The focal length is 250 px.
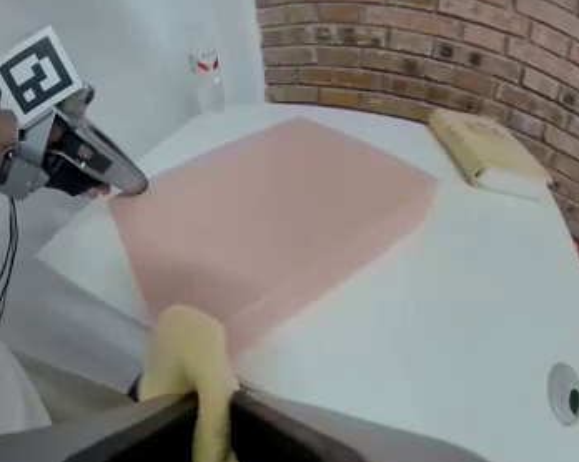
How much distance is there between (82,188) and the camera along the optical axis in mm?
237

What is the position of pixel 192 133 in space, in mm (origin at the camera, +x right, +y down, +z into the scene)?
(-206, -225, 530)

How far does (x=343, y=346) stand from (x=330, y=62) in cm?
76.3

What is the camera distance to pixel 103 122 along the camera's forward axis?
1.474 feet

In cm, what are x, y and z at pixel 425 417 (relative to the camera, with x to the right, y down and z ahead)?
(12.0, 14.2, 16.9)

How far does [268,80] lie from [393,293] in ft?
2.539

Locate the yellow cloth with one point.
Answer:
[190, 356]

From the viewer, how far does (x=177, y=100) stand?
640 mm

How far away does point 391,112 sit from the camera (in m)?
0.740

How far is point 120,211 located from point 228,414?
256 mm

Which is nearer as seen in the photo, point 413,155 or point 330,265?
point 330,265

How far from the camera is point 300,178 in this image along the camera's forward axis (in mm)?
284

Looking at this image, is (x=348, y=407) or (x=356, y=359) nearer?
(x=348, y=407)

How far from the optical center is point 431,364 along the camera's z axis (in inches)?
7.93

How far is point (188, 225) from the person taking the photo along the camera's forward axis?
9.11 inches

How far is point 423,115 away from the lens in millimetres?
714

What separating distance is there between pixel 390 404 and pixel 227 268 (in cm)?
17.4

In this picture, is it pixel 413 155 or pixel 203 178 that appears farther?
pixel 413 155
